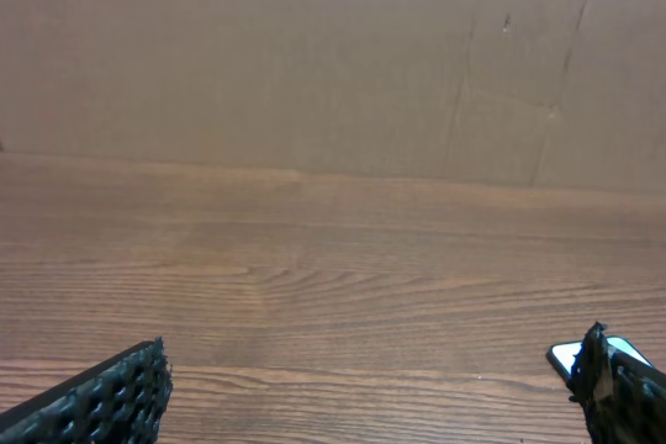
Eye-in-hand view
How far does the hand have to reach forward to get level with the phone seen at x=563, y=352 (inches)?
Measured along the approach axis, the fingertips are short of the phone seen at x=563, y=352 by 6.8 inches.
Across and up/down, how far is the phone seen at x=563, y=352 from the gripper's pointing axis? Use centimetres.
The alignment correction needed for the phone seen at x=563, y=352 in the gripper frame is 16.4 centimetres right and 16.3 centimetres down.
